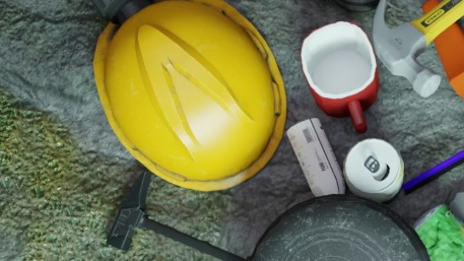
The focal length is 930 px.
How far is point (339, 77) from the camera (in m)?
1.002
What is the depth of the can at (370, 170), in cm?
101.9
